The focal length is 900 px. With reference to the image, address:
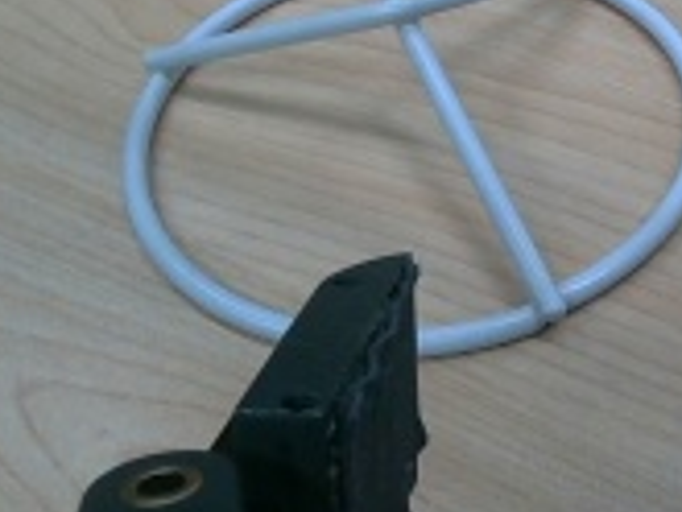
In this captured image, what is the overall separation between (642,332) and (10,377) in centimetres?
12.1

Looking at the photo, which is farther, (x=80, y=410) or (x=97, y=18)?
(x=97, y=18)

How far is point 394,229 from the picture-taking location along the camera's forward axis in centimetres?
19.5

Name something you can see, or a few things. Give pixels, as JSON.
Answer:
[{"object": "white wire display rack", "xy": [485, 179]}]

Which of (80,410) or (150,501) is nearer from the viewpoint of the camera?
(150,501)

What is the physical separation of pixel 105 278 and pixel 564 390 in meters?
0.099

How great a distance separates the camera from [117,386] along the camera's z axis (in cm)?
18.3

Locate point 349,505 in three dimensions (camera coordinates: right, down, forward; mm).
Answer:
(1, 20, 74)

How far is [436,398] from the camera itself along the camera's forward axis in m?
0.166

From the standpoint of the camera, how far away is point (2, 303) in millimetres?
203

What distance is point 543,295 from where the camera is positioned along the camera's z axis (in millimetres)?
167

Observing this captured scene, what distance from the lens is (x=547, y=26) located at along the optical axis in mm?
230

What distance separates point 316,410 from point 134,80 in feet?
0.611

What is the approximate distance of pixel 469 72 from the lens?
0.223 meters

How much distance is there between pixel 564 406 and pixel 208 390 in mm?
67

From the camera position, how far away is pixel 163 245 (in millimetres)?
199

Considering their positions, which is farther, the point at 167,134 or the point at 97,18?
the point at 97,18

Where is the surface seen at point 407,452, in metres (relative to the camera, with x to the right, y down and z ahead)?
(0.007, 0.021, 0.097)
